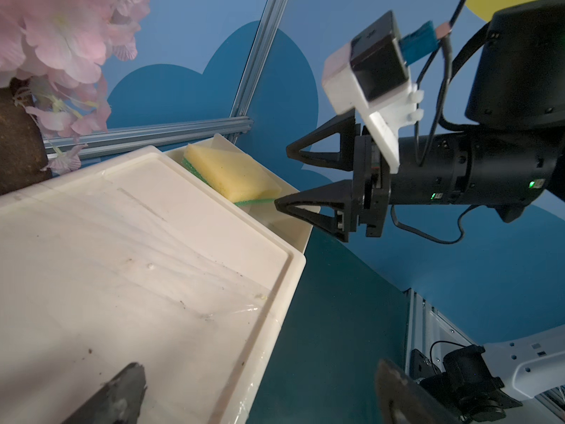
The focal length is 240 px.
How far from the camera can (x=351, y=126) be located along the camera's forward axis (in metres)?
0.24

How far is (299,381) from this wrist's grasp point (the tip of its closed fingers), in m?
0.33

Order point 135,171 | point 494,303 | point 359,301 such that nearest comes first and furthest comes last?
1. point 135,171
2. point 359,301
3. point 494,303

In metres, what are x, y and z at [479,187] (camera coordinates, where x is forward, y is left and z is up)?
(0.202, -0.151, 0.017)

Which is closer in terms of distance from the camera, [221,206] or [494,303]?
[221,206]

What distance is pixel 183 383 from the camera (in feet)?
0.35

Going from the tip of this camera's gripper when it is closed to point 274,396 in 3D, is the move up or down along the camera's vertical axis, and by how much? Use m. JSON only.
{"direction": "down", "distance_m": 0.189}

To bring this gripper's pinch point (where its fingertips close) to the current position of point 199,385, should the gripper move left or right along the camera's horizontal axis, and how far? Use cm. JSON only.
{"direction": "left", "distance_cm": 3.3}

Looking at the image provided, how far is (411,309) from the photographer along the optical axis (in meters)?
0.64

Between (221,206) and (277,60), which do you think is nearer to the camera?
(221,206)

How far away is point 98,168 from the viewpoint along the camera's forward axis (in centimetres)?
16.9

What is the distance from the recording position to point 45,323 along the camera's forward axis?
9.6 centimetres

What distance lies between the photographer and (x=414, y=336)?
57.1 cm

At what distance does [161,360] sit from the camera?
0.11 m

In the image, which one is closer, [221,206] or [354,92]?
[354,92]

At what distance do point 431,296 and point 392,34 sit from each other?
0.72 m

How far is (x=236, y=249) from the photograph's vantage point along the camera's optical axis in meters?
0.19

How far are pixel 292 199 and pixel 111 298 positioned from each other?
6.24 inches

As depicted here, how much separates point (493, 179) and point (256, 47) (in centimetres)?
62.0

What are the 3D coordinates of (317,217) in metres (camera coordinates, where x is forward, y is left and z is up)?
(0.234, -0.032, -0.007)

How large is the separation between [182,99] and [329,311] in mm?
557

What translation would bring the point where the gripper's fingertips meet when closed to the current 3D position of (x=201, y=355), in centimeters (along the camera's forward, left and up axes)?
(3.0, 3.5, -1.7)

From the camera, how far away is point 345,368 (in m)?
0.42

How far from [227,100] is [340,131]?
524 millimetres

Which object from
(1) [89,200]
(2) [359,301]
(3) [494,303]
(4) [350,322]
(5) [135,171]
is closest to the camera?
(1) [89,200]

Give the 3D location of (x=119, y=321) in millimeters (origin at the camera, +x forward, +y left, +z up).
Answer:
(112, 85, -53)

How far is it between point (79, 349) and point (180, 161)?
20.1 cm
